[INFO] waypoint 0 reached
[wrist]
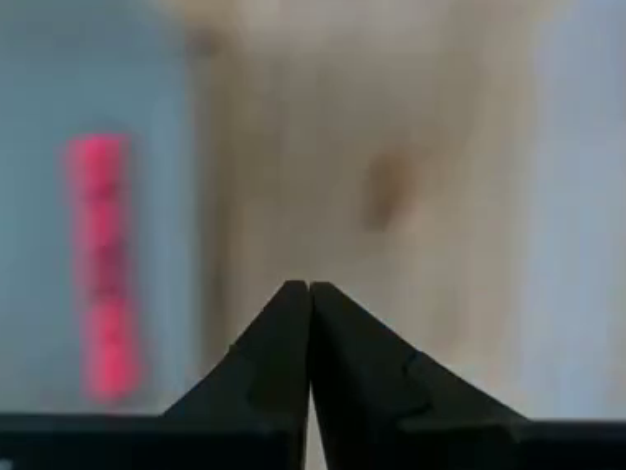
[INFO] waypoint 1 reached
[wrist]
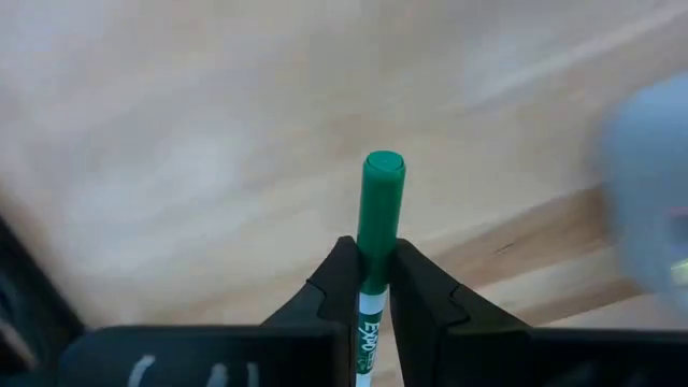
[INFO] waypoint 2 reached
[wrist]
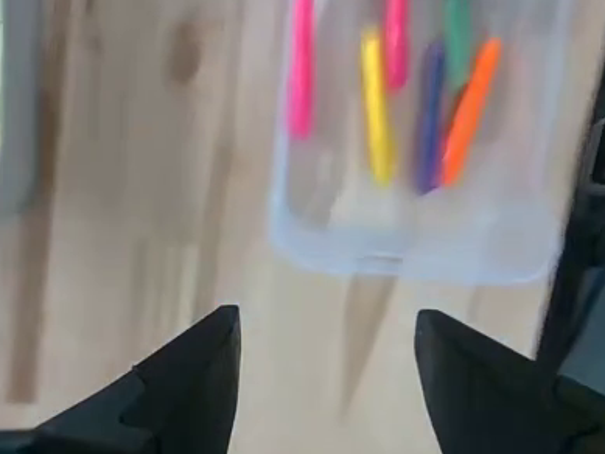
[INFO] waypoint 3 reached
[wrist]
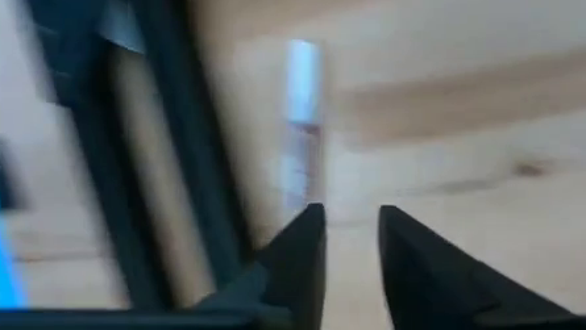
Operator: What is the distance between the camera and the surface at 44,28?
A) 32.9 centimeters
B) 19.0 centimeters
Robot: B) 19.0 centimeters
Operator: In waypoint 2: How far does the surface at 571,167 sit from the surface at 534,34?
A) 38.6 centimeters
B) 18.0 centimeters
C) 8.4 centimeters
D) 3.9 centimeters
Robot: C) 8.4 centimeters
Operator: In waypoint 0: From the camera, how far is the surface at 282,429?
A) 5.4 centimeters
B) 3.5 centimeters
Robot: B) 3.5 centimeters
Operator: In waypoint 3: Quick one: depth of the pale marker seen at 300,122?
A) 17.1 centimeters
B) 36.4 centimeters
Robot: A) 17.1 centimeters
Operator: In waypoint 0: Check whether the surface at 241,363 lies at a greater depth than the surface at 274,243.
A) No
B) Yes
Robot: A) No
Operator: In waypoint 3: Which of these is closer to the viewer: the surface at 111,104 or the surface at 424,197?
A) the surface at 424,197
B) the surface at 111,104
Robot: A) the surface at 424,197
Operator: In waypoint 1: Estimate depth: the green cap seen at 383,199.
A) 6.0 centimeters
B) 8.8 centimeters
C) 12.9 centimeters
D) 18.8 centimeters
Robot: B) 8.8 centimeters
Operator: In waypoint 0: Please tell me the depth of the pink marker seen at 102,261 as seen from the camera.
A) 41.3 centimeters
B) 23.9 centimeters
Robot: B) 23.9 centimeters
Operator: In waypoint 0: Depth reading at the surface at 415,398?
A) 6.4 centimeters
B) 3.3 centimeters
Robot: A) 6.4 centimeters
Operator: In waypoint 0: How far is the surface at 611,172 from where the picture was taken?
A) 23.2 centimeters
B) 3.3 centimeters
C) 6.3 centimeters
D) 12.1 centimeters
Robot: A) 23.2 centimeters
